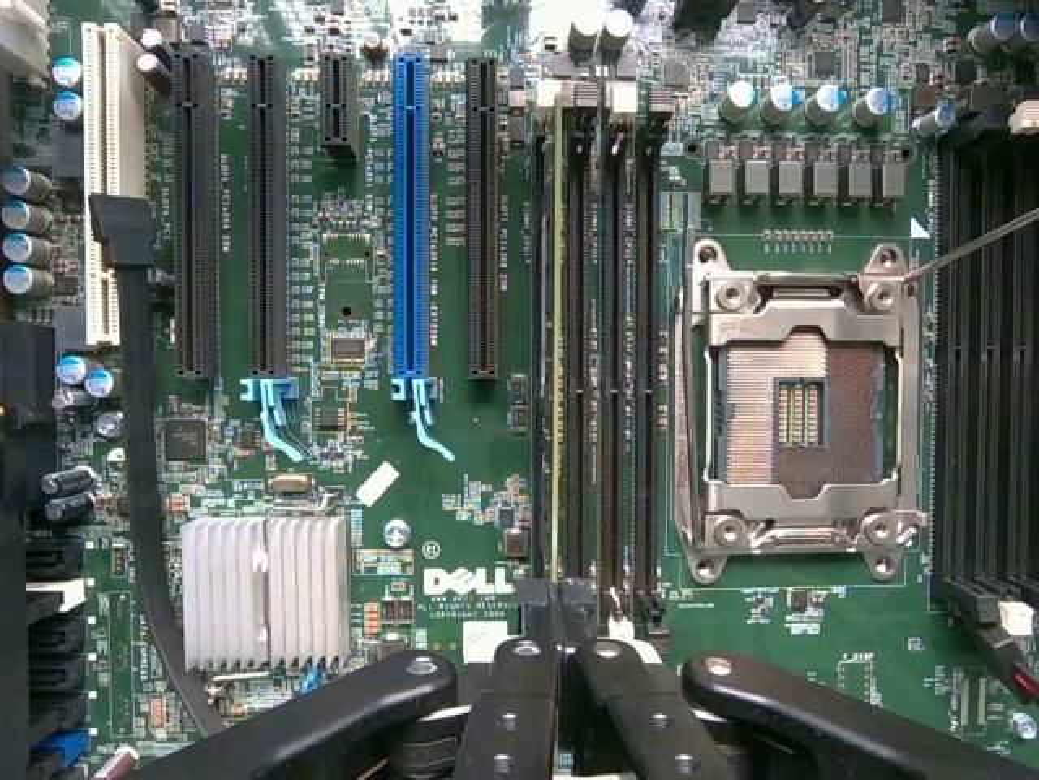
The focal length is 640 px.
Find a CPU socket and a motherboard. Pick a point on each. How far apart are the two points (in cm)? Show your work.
CPU socket: at (796, 398), depth ≈ 19.5 cm
Motherboard: at (531, 293), depth ≈ 19.2 cm
Difference in the image plane ≈ 8.7 cm
Depth difference = 19.5 − 19.2 = 0.3 cm
Total distance = √(difference in the image plane² + depth difference²) = √(8.7² + 0.3²) = 8.7 cm
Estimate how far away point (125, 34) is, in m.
0.175
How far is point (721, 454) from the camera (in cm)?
19.3
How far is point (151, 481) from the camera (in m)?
0.182
